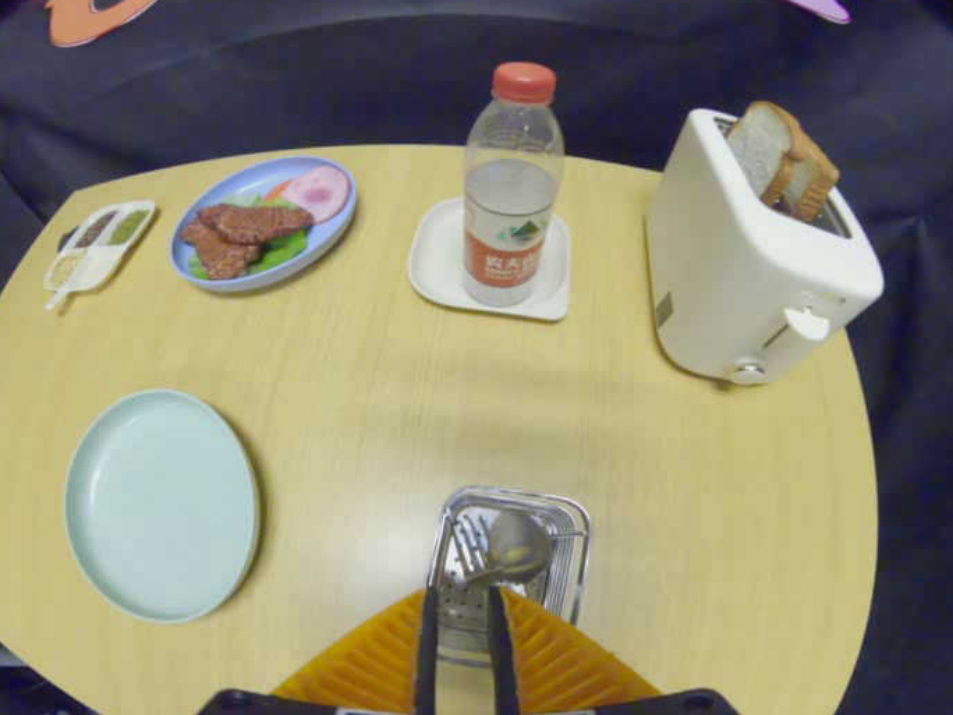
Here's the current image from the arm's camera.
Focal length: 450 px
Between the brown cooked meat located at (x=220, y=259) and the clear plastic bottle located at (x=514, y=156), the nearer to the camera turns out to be the clear plastic bottle.
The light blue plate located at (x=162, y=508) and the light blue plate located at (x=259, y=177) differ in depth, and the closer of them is the light blue plate located at (x=162, y=508).
